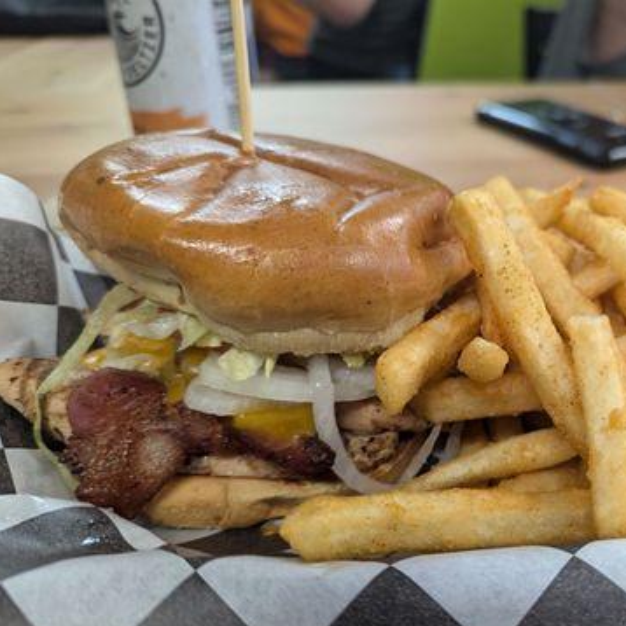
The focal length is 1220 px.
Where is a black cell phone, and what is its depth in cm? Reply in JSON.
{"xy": [574, 132], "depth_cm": 65.7}
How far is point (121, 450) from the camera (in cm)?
36.9
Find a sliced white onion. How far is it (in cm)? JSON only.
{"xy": [291, 383], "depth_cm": 38.1}
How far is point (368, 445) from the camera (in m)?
0.392
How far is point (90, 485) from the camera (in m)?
0.366
